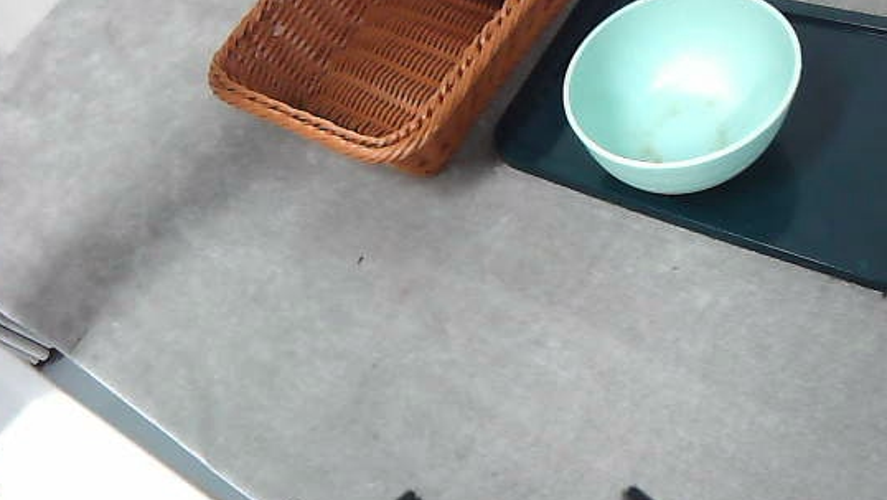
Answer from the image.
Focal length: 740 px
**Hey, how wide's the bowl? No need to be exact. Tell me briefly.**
It's about 5 inches across.

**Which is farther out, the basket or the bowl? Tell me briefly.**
Looks like the basket.

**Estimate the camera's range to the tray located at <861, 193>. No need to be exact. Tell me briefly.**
It's about 15 inches away.

